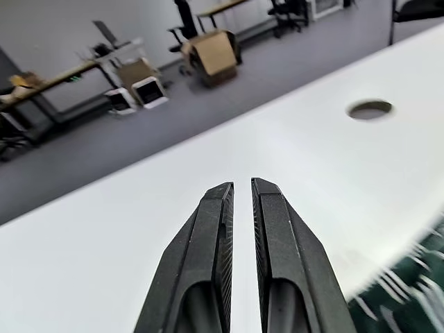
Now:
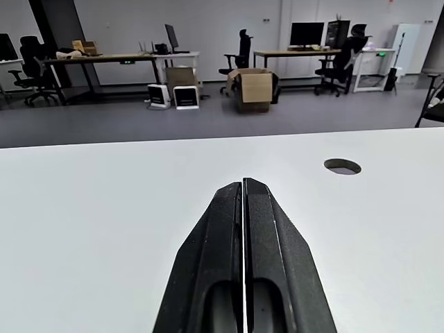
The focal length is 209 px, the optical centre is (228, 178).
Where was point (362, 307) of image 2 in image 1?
out of view
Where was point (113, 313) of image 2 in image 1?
out of view
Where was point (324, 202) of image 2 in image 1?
[370, 160]
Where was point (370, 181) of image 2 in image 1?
[404, 116]
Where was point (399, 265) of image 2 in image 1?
out of view
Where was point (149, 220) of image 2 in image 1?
hidden
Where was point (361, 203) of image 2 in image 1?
[410, 146]
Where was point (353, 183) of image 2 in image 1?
[388, 125]
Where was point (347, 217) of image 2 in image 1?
[405, 169]
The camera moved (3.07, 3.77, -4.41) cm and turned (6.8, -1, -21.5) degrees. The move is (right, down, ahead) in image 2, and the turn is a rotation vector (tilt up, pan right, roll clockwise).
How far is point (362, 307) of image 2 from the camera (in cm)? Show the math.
Same point in image 1: out of view, so can't triangulate
Depth by eye ≈ 17.4 cm
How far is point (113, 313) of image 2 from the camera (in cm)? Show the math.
Same point in image 1: out of view, so can't triangulate
Depth by eye ≈ 17.4 cm
